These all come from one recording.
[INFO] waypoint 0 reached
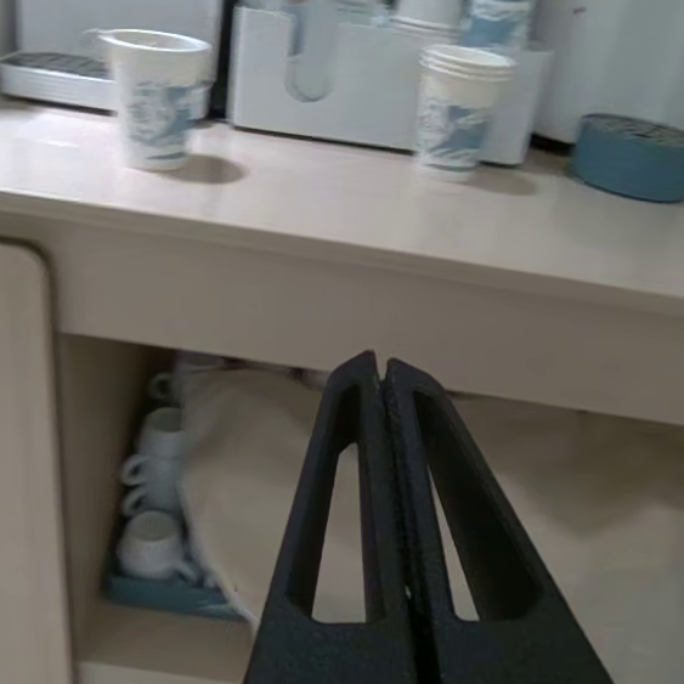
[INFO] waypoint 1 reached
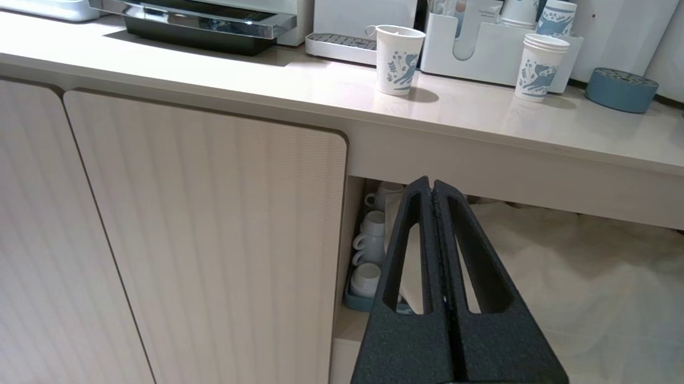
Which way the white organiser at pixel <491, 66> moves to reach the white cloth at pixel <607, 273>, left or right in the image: right.
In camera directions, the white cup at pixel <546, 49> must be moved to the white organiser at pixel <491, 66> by 0.071 m left, 0.000 m down and 0.081 m forward.
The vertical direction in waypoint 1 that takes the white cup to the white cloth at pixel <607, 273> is down.
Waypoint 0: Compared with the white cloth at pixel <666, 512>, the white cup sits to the left in the photo.
